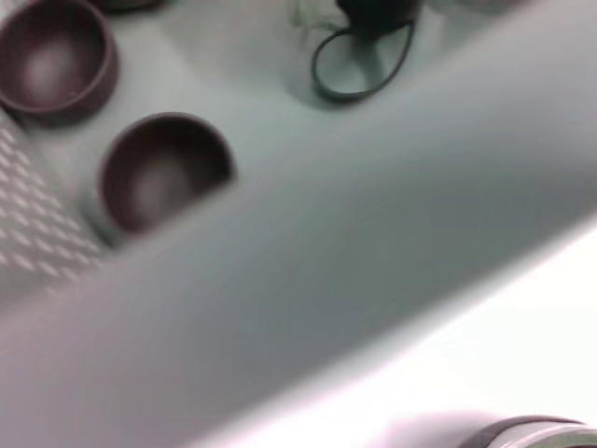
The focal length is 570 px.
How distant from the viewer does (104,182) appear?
0.21 metres

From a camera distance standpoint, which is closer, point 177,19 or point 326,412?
point 326,412

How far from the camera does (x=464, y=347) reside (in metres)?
0.21

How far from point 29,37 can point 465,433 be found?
22.6 centimetres

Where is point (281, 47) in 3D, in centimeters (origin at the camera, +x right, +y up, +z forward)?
(-0.5, 7.5, 23.7)

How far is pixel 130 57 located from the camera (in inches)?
9.47

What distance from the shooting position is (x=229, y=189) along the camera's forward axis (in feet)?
0.72

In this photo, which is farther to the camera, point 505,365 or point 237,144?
point 237,144

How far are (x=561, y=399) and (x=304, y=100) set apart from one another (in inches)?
5.74

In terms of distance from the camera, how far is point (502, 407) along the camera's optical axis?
200mm

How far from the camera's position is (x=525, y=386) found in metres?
0.20

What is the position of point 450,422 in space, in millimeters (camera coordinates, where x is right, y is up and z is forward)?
(55, -68, 199)

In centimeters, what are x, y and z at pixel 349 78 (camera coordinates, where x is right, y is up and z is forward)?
(2.3, 6.0, 23.1)

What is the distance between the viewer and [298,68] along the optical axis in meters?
0.23

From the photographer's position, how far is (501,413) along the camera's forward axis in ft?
0.65

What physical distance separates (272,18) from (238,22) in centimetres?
1.5

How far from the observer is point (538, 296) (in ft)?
0.68

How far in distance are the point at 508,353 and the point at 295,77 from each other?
134mm

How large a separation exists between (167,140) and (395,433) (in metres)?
0.14

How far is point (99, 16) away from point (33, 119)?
1.97 inches

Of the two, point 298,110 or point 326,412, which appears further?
point 298,110
